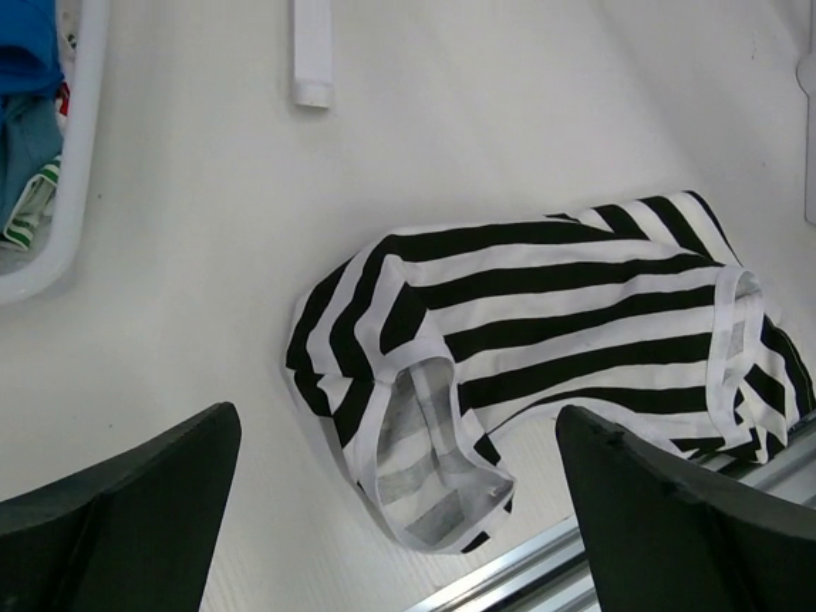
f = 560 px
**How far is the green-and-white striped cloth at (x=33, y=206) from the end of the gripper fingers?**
32.2 centimetres.

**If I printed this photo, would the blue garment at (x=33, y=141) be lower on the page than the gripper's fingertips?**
No.

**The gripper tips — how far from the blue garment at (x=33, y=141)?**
30.7 centimetres.

